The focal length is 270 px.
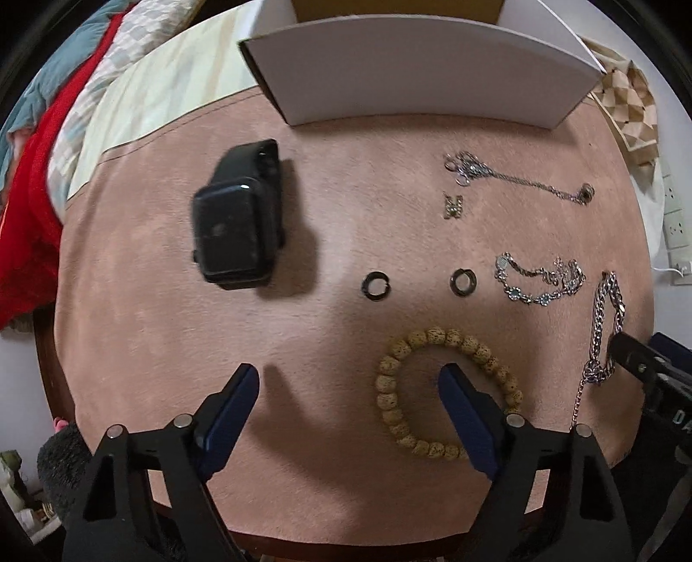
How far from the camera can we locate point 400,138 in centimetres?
12.6

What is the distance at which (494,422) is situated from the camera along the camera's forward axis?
0.207 ft

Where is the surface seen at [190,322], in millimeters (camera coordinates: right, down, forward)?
(-89, 23, 131)

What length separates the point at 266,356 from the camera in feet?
0.407

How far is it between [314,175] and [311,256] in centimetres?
4.3

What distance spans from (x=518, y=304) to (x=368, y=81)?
138 millimetres

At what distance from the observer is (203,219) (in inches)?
3.45

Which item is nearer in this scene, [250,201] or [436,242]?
[250,201]

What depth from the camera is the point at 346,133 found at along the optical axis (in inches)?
5.12

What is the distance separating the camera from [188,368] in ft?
0.424

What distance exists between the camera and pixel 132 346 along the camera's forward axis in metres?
0.136

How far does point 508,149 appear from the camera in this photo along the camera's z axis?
0.389 feet

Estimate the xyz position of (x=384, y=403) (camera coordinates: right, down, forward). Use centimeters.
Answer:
(1.7, 5.5, 11.0)

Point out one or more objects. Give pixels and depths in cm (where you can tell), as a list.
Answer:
- gem bracelet [541, 283]
- pink mat [337, 242]: 12.5 cm
- small gold charm [453, 206]: 12.0 cm
- thin necklace [473, 169]
- wooden bead bracelet [437, 337]
- black smartwatch [236, 216]

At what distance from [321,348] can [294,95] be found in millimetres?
134

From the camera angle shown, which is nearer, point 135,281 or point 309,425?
point 309,425

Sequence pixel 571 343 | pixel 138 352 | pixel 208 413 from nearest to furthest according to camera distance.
pixel 208 413
pixel 571 343
pixel 138 352

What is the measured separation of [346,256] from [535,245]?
10.0 cm
